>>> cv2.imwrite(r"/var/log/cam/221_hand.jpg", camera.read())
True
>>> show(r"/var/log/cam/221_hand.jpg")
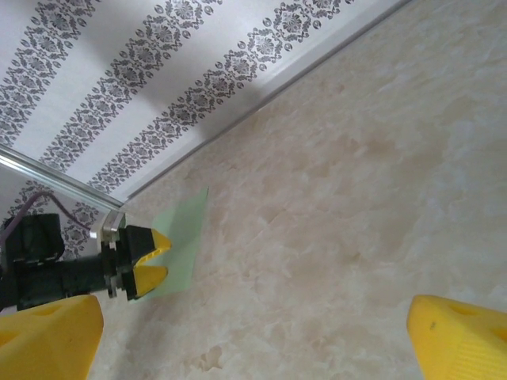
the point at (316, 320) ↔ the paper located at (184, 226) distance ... 0.350 m.
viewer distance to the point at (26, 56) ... 0.594 m.
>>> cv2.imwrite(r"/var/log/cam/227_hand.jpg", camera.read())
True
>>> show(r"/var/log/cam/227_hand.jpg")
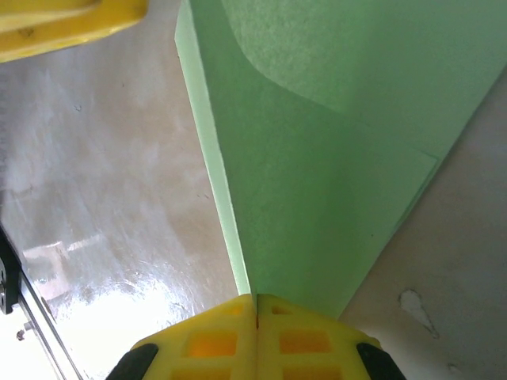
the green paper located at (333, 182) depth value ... 0.082 m.
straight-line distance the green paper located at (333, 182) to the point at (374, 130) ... 0.017 m.
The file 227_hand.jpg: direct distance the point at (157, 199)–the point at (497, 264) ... 0.116 m.
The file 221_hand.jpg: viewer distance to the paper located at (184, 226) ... 0.593 m.
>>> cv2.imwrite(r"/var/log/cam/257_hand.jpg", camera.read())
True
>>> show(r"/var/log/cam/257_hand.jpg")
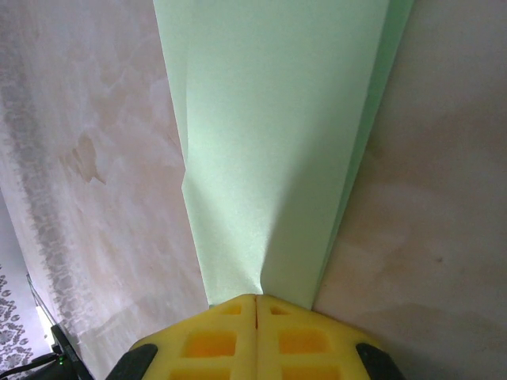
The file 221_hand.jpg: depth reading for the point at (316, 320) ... 0.308 m.
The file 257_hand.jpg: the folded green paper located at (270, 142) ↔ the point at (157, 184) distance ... 0.063 m.
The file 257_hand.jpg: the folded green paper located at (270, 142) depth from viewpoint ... 0.072 m.
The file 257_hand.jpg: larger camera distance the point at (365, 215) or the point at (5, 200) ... The point at (5, 200).
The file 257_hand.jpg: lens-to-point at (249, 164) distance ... 0.078 m.
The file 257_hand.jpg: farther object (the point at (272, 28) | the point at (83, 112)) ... The point at (83, 112).
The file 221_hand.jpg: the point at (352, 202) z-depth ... 0.345 m.
